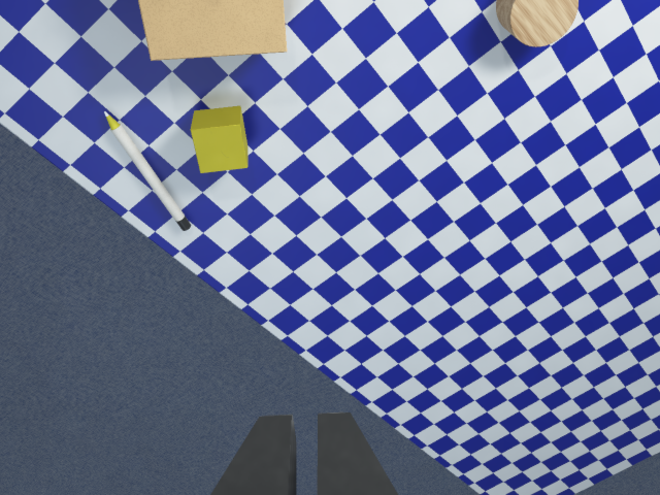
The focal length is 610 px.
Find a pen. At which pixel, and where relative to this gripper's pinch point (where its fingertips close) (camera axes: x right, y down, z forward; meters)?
(147, 172), offset (-0.133, -0.088, 0.349)

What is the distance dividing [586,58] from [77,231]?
1384mm

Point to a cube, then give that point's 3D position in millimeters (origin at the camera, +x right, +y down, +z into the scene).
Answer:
[220, 139], at (-76, -75, 422)

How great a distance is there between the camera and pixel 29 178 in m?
1.46

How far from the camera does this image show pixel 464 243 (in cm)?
53.9

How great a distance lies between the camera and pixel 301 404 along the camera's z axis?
6.639ft

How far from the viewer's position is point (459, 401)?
0.67 metres

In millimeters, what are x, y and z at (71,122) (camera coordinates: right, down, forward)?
(-185, -90, 439)

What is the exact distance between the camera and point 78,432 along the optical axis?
6.523 ft

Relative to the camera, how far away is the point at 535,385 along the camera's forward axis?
66.3 cm

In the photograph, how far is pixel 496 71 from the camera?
0.45 metres

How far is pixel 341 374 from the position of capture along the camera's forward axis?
62.1cm

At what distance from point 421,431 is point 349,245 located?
0.915 feet

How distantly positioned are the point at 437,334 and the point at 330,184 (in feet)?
0.68

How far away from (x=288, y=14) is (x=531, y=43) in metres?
0.17

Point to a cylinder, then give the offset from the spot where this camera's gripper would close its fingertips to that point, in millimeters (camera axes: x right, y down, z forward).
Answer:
[536,19], offset (141, -183, 289)

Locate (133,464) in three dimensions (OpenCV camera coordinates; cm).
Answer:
(-67.8, 75.0, 211.2)
